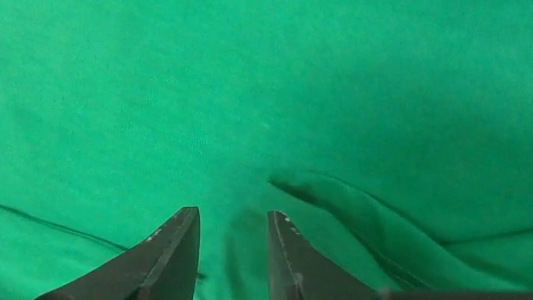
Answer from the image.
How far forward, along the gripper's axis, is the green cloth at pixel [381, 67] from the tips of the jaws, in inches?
1.8 in

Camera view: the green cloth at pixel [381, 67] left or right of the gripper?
right

